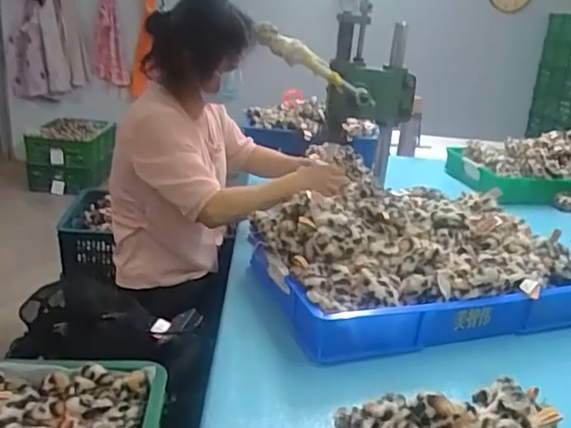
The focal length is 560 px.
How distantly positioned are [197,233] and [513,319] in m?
0.73

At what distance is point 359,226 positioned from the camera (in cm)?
98.2

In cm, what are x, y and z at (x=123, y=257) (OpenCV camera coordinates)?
(-39.2, 10.7, 139.3)

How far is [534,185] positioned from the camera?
65.41 inches

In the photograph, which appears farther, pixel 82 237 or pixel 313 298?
pixel 82 237

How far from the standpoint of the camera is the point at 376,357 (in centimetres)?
82.1

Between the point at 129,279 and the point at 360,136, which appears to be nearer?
the point at 129,279

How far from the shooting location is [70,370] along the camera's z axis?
848mm

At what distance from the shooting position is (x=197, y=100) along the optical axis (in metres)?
1.39

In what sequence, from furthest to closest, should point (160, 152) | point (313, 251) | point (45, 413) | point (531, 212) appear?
point (531, 212)
point (160, 152)
point (313, 251)
point (45, 413)

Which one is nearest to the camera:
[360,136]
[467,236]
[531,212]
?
[467,236]

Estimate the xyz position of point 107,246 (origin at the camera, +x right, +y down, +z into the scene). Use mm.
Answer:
(-583, 107, 1882)

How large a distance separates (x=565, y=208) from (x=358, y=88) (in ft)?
2.61

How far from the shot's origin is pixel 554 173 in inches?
65.93

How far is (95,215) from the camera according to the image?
2.13 meters

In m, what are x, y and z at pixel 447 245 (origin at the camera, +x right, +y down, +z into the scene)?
(0.281, 0.054, 0.962)

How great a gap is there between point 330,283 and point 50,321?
520mm

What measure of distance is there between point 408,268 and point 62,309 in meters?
0.61

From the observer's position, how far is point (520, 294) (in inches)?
34.67

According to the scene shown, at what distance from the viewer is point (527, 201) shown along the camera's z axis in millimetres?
1656

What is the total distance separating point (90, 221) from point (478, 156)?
55.75 inches

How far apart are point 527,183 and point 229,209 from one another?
96.3 centimetres
